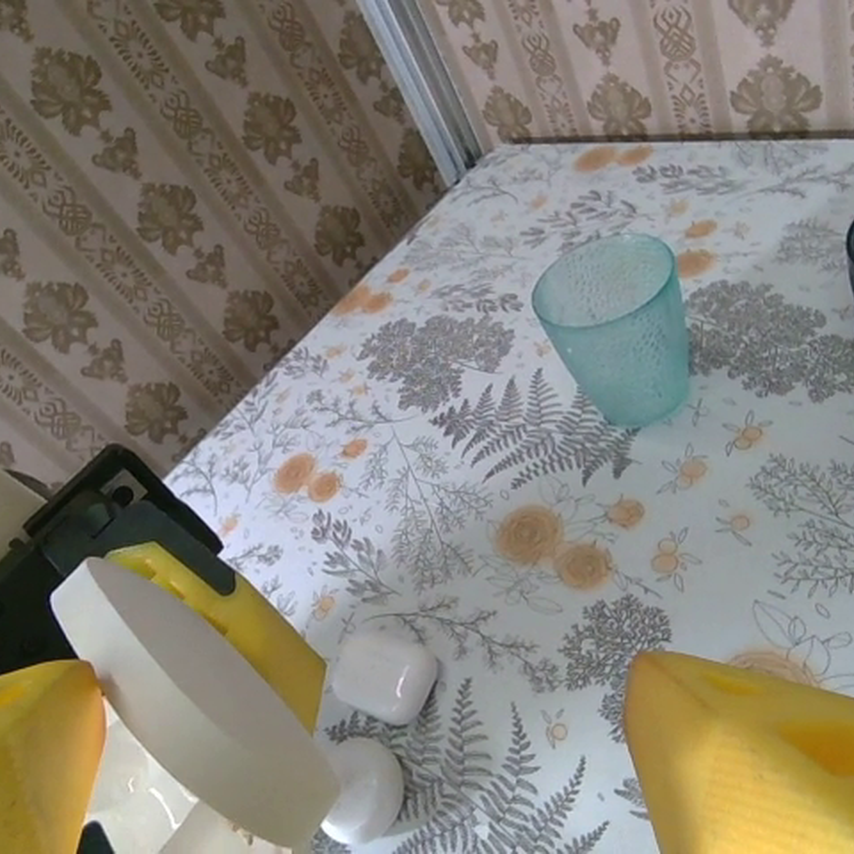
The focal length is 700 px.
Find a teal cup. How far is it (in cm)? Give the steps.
Pixel: (609, 301)
Endpoints: (584, 244), (669, 413)
Apparent size = sqrt((669 - 584)^2 + (413 - 244)^2) = 189 px
Real size: about 11.1 cm
Distance from the camera = focal length * real size / apparent size = 700 * 11.1 / 189 = 41.1 cm
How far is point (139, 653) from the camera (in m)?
0.103
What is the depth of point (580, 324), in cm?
40.8
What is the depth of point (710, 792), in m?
0.073
